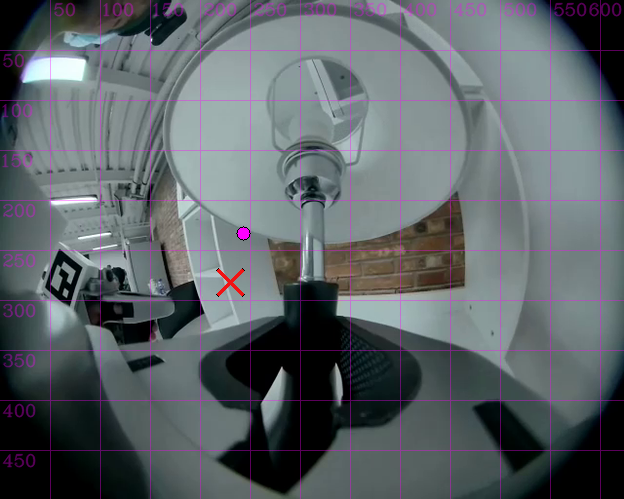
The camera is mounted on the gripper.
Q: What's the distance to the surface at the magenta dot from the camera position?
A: 48.6 centimetres.
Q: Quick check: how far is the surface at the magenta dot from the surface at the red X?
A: 17.2 centimetres.
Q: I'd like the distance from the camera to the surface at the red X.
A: 41.6 centimetres.
